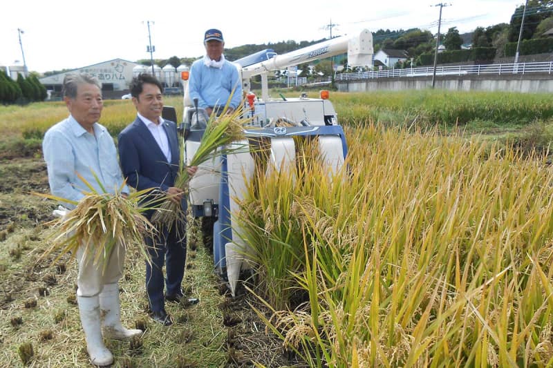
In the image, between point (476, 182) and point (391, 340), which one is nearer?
point (391, 340)

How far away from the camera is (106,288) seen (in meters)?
2.39

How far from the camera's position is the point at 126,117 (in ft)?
40.1

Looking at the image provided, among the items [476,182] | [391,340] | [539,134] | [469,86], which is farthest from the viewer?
[469,86]

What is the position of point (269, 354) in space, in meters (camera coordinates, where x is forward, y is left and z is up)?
(2.27, 0.04, -1.06)

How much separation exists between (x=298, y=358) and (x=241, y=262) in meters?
0.88

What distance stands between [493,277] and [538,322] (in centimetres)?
28

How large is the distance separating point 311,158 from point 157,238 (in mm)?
1339

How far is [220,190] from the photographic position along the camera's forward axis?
114 inches

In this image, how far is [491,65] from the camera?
2544 centimetres

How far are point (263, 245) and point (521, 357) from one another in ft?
5.24

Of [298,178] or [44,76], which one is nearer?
[298,178]

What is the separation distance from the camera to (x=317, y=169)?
2.60 metres

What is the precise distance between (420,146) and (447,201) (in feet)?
5.92

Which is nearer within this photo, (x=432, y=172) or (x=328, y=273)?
(x=328, y=273)

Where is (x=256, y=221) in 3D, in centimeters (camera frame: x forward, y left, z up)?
(256, 14, -26)

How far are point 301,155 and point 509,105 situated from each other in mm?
10323

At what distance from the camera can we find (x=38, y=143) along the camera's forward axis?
1021cm

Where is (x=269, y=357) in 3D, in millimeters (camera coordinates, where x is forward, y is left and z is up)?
(2240, 40, -1062)

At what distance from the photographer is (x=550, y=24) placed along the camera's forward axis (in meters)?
33.8

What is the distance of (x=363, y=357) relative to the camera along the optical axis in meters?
1.23

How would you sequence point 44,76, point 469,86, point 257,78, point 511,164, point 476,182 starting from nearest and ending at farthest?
point 476,182 < point 511,164 < point 257,78 < point 469,86 < point 44,76

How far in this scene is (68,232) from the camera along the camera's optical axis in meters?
1.93
